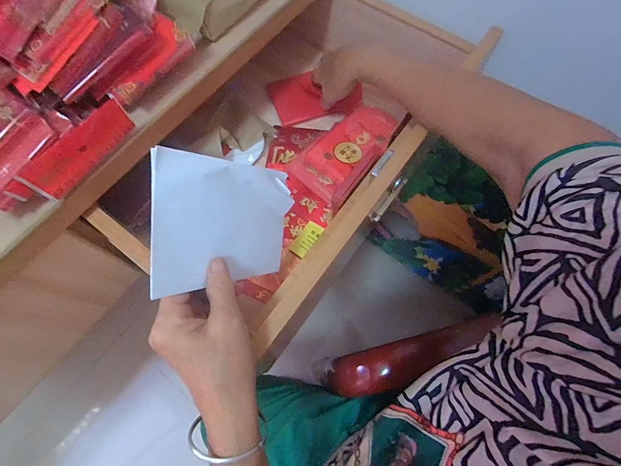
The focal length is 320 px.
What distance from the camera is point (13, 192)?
0.868ft

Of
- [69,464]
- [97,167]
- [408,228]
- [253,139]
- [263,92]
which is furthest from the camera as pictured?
[69,464]

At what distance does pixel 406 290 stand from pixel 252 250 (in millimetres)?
970

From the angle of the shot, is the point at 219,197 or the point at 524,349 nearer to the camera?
the point at 524,349

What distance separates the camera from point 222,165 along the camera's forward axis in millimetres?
260

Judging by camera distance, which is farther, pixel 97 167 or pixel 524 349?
pixel 97 167

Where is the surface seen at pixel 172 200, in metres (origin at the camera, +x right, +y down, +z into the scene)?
(-0.098, -0.023, 0.229)

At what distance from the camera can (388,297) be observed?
120.4cm

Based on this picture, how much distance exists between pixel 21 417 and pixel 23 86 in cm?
120.8

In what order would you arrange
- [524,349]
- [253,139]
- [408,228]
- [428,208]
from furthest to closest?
[408,228] → [428,208] → [253,139] → [524,349]

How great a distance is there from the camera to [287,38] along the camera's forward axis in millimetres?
536

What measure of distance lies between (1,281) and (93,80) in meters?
0.205

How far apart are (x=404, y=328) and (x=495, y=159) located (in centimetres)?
99.8

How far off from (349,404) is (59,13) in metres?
0.531

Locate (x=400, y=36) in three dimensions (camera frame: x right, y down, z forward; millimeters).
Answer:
(125, -273, 451)

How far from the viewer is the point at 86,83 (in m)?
0.284

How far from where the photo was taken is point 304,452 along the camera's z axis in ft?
1.498

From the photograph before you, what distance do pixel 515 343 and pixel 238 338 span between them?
0.645ft

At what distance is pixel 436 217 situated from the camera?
79.5 centimetres

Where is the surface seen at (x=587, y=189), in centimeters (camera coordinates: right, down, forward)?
(18.9, -3.0, 22.1)

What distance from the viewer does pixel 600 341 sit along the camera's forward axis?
0.182 metres

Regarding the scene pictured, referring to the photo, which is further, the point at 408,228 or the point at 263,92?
the point at 408,228

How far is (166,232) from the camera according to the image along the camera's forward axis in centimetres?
22.9
